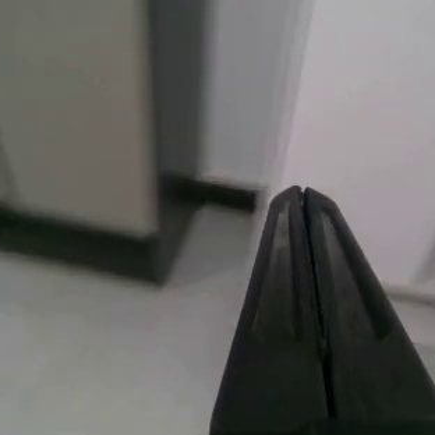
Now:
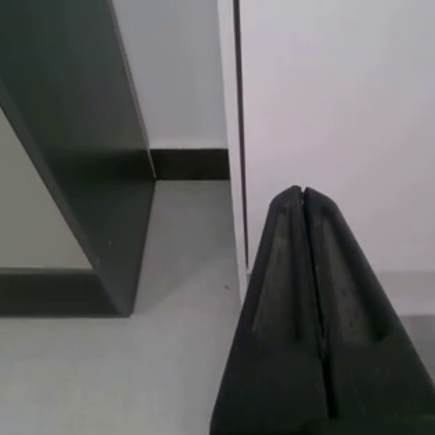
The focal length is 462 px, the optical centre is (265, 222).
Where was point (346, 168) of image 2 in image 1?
[337, 191]
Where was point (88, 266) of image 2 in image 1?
[147, 240]
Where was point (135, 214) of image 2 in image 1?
[182, 220]
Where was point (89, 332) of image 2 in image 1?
[129, 300]
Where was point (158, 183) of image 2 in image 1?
[199, 207]
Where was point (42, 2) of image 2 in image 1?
[170, 61]
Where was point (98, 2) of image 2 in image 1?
[195, 69]
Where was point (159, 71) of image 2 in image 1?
[222, 122]
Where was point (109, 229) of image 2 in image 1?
[166, 219]
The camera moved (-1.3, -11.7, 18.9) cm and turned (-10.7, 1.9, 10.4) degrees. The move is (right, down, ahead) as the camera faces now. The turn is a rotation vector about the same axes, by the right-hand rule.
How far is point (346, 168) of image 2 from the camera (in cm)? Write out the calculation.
Same point in image 1: (337, 191)
Lens distortion: small
With the camera's turn undone = (337, 191) rotated by (10.7, -1.9, -10.4) degrees = (309, 91)
Parallax in y = 91 - 168 = -77 px
Pixels from centre = 91 - 222 = -131 px
Depth = (focal length * move down - pixels from centre * move ahead) / parallax = (462 * (-11.7) - (-131) * 18.9) / (-77) = (-5405.4 - (-2475.9)) / (-77) = -2929.5 / (-77) = 38.0 cm
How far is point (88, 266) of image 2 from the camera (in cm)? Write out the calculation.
Same point in image 1: (147, 240)
Lens distortion: small
With the camera's turn undone = (147, 240) rotated by (10.7, -1.9, -10.4) degrees = (127, 176)
Parallax in y = 176 - 266 = -90 px
Pixels from centre = 176 - 222 = -46 px
Depth = (focal length * move down - pixels from centre * move ahead) / parallax = (462 * (-11.7) - (-46) * 18.9) / (-90) = (-5405.4 - (-869.4)) / (-90) = -4536 / (-90) = 50.4 cm
